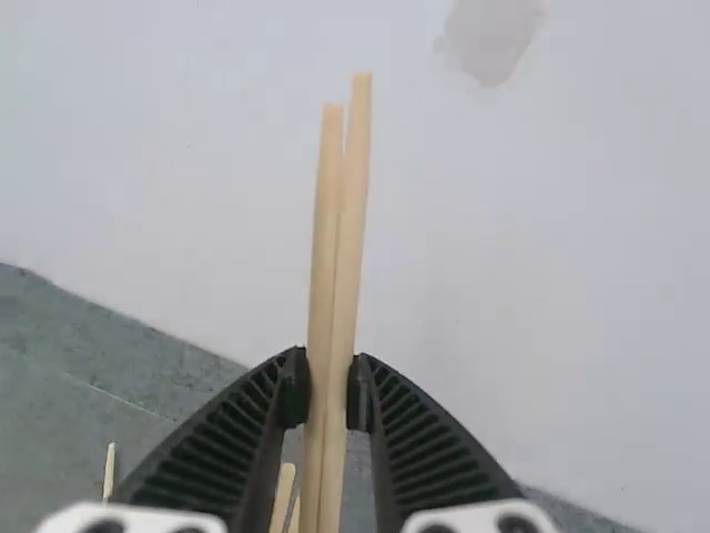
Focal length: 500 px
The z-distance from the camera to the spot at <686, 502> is 0.56 meters.
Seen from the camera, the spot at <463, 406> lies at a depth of 0.52 meters.
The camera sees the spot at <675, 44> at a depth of 0.36 meters.
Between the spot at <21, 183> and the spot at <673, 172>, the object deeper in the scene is the spot at <21, 183>.
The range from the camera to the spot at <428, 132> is 0.40 meters.
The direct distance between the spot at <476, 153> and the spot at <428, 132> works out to 0.04 meters.
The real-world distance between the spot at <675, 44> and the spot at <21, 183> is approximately 0.56 meters.
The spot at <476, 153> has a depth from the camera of 0.41 meters.
